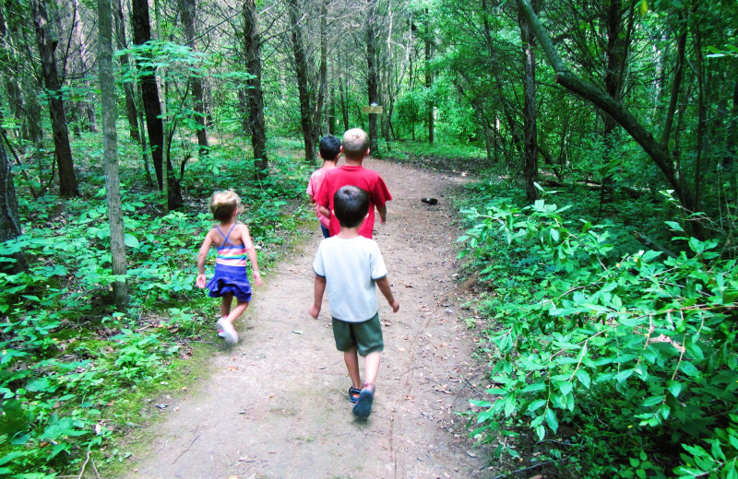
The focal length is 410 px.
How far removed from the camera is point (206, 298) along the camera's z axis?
4.96m

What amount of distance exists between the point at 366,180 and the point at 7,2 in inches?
362

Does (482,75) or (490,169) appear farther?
(490,169)

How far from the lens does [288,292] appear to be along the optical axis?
568 centimetres

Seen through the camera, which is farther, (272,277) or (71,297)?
(272,277)

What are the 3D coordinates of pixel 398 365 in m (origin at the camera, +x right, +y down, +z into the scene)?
(0.30, 1.27, 4.19)

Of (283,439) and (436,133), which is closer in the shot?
(283,439)

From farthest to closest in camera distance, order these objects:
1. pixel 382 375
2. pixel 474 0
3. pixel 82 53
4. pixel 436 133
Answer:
1. pixel 436 133
2. pixel 82 53
3. pixel 474 0
4. pixel 382 375

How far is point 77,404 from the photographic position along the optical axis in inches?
119

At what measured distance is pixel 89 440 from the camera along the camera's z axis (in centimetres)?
275

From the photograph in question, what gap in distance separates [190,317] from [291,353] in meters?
1.16

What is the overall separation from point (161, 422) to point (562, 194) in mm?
8598

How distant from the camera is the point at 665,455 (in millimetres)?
2787

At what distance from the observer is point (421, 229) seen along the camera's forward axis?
9211mm

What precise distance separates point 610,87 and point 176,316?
7816mm

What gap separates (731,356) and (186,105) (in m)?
9.58

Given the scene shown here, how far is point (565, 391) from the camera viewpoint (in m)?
2.03

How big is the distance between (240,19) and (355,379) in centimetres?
987

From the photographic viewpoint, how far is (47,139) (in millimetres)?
13430

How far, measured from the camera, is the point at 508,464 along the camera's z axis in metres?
2.86

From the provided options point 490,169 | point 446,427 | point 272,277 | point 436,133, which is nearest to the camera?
point 446,427

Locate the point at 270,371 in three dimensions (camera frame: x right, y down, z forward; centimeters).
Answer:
(-92, 124, 388)

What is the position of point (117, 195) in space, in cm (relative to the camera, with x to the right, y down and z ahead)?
(-255, -45, 421)
